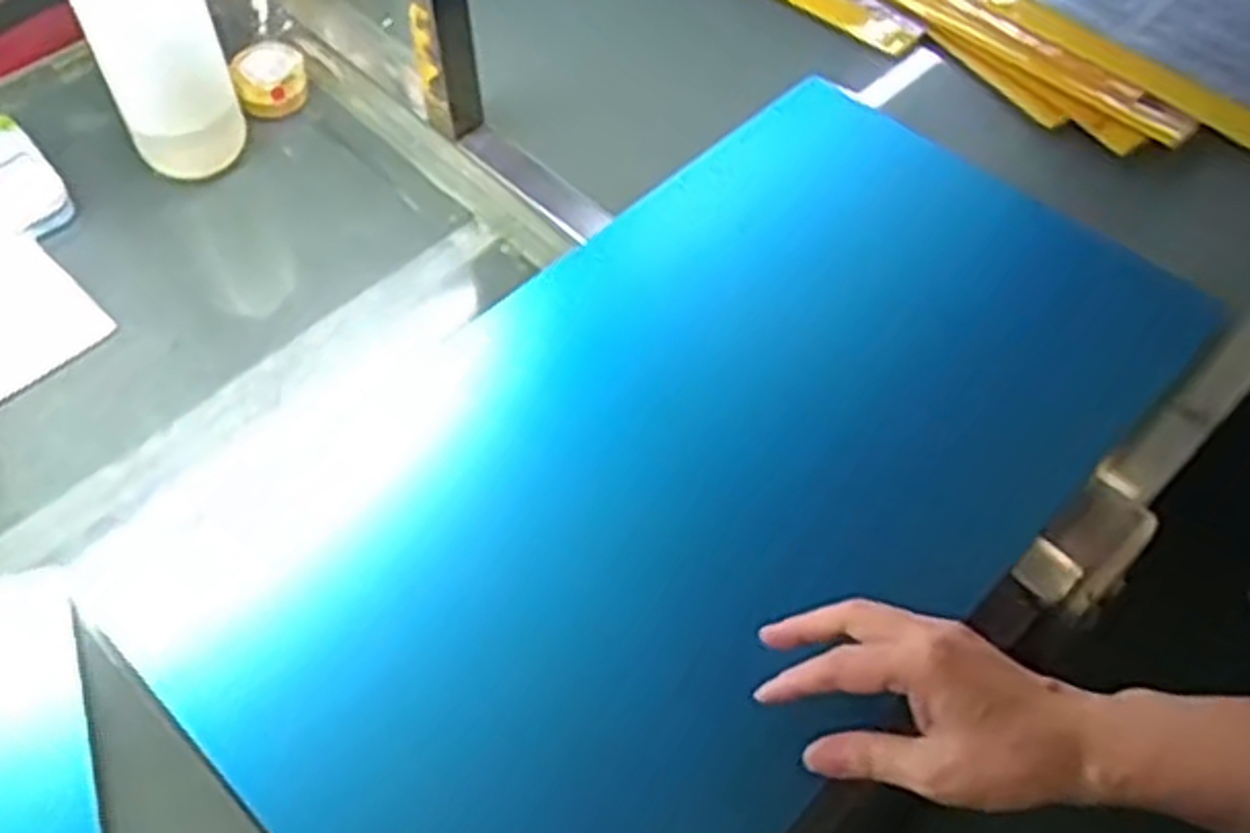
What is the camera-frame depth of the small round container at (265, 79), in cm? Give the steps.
Edges: (269, 38), (269, 121)
Actual size across the line of sight ≈ 6.0 cm
Apparent size = 121 − 38 = 83 px
Focal length ≈ 1150 px
Distance from the camera = focal length × actual size ÷ apparent size = 1150 × 6.0 ÷ 83 = 83.1 cm
